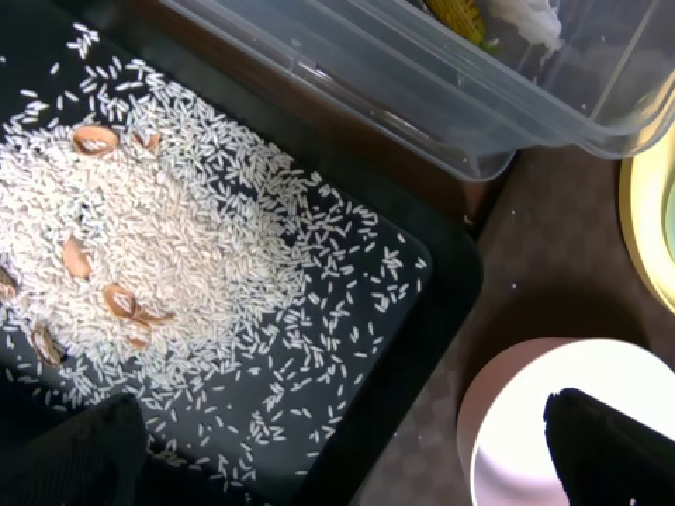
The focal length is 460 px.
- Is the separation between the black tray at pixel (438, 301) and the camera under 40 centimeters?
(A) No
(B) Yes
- (B)
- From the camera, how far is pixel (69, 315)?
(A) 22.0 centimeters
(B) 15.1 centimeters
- (A)
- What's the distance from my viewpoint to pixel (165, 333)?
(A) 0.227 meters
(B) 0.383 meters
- (A)
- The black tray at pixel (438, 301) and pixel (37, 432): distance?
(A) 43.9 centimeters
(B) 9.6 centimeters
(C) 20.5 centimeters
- (C)
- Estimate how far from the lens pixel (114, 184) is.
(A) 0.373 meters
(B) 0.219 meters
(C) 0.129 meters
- (B)
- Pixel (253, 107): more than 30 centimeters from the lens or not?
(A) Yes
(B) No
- (B)
